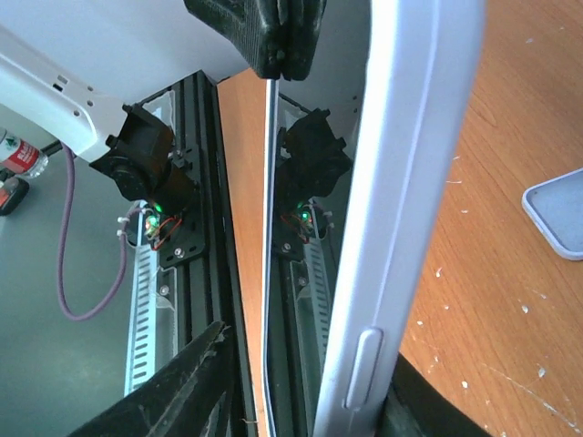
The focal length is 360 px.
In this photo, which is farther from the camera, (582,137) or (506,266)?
(582,137)

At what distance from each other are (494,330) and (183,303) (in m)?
0.327

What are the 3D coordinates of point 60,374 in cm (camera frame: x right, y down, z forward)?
(-29.6, 20.3, 45.3)

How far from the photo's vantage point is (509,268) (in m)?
0.312

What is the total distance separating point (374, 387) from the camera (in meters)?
0.062

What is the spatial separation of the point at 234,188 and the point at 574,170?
14.99 inches

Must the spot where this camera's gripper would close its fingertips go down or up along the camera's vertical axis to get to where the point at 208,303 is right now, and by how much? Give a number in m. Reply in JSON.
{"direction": "down", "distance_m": 0.069}

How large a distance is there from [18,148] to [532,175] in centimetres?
84.1

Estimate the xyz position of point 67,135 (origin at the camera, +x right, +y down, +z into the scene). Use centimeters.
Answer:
(-22.9, -8.4, 36.3)

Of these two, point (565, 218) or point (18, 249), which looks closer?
point (565, 218)

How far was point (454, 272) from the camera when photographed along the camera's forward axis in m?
0.328

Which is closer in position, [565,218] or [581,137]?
[565,218]

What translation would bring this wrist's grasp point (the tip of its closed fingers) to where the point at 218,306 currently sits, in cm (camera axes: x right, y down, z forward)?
(-8.5, 6.9, 31.0)

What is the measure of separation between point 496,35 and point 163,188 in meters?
0.464

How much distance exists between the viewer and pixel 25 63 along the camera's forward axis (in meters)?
0.321

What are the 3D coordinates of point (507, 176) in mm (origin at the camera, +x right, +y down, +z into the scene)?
(216, -41, 352)

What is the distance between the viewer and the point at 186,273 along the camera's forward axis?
0.453 meters

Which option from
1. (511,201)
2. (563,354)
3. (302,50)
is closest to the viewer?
(302,50)

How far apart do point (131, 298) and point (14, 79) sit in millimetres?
279

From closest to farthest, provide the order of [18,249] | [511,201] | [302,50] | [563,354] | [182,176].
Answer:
1. [302,50]
2. [563,354]
3. [511,201]
4. [182,176]
5. [18,249]

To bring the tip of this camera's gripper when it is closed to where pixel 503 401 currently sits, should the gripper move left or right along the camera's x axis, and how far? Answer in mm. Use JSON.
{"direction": "right", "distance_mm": 160}

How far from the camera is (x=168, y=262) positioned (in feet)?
1.511

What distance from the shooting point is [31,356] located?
488 millimetres

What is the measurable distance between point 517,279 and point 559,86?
22.5 cm

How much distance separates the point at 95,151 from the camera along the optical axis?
37.6 centimetres

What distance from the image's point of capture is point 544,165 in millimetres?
343

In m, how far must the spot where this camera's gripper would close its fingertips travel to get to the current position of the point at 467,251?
0.288
